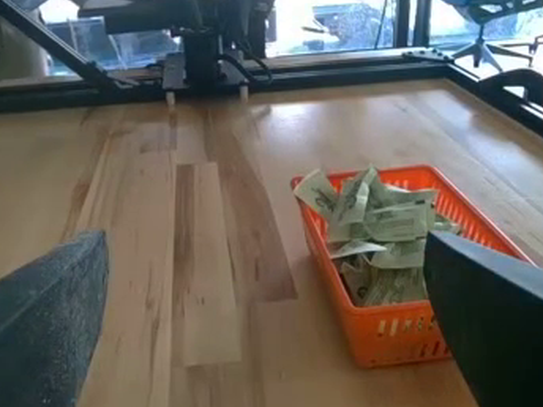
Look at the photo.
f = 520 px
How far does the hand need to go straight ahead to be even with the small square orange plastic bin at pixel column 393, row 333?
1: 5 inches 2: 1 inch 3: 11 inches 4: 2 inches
1
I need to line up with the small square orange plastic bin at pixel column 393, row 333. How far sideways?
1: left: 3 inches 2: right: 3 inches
2
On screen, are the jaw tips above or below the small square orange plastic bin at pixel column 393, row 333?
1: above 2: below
1
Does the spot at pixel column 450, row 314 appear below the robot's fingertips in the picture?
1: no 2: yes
2
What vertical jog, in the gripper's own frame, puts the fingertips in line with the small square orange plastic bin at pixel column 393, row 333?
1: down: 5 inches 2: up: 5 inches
1
